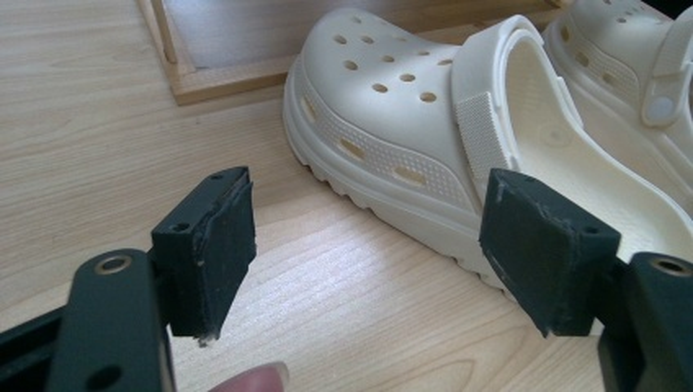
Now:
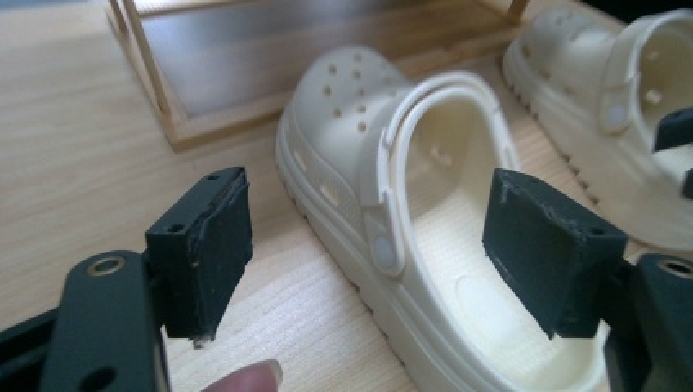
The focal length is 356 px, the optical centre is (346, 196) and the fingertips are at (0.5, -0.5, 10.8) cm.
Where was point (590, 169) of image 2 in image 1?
[626, 162]
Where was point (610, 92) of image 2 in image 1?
[658, 81]
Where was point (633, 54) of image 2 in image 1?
[691, 40]
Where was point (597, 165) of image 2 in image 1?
[634, 160]
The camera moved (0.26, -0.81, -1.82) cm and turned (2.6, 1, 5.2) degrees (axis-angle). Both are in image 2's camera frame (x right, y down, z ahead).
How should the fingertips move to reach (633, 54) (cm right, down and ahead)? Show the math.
Same point in image 1: (691, 40)
Lens distortion: small
Without the rotation = (691, 40) rotated by (-2.6, -1, -5.2) degrees = (658, 32)
Parallax in x = 658 - 633 = 25 px
Pixels from centre = 658 - 346 = 312 px
Depth = (focal length * move right - pixels from centre * move ahead) / parallax = (356 * 0.26 - 312 * (-1.82)) / 25 = (92.56 - (-567.84)) / 25 = 660.4 / 25 = 26.4 cm
Right of the camera ≈ 21.5 cm
Down from the camera ≈ -10.6 cm
Offset = (right, down, depth) - fingertips = (21.5, -10.6, 26.4) - (0.5, -0.5, 10.8) = (21.0, -10.1, 15.6) cm
Between the fingers? no
